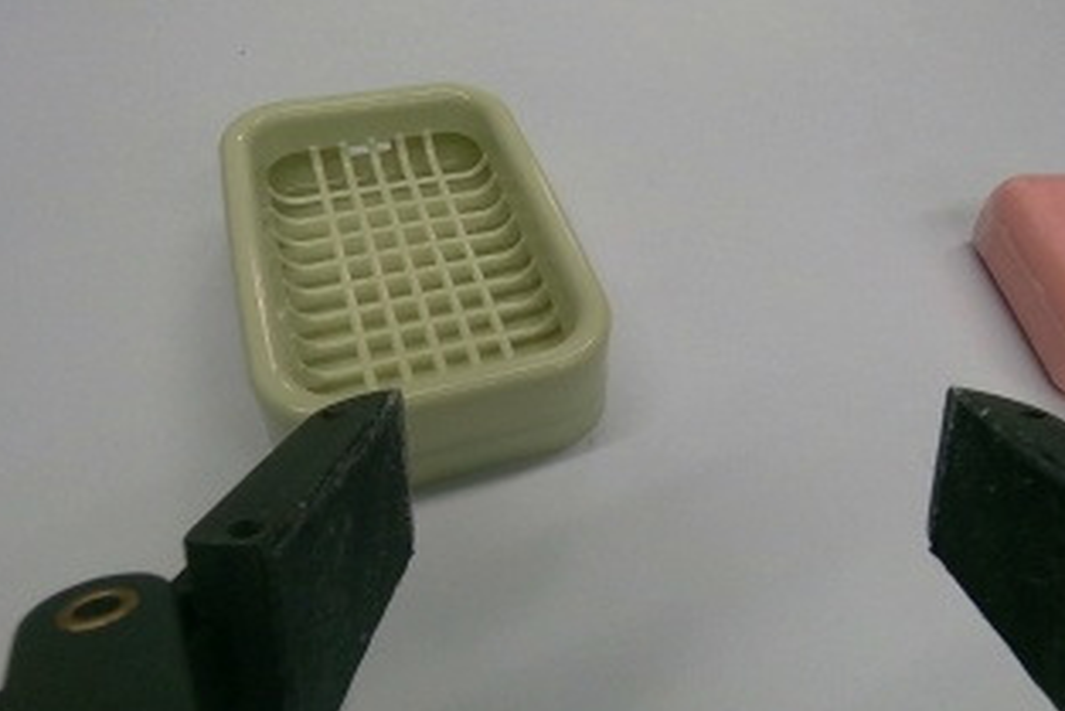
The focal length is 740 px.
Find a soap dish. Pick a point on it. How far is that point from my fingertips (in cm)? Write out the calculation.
Where the fingertips would meet: at (658, 440), depth ≈ 11.4 cm
Soap dish: at (416, 284), depth ≈ 20.4 cm
Ahead = object depth - fingertip depth = 20.4 - 11.4 = 9.0 cm
Right of the fingertips ≈ -5.9 cm
Down from the fingertips ≈ -3.7 cm
Straight-line distance = sqrt(ahead^2 + right^2 + down^2) = sqrt(9.0^2 + (-5.9)^2 + (-3.7)^2) = 11.4 cm
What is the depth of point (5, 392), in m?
0.191
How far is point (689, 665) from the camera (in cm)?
16.5
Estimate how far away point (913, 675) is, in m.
0.167
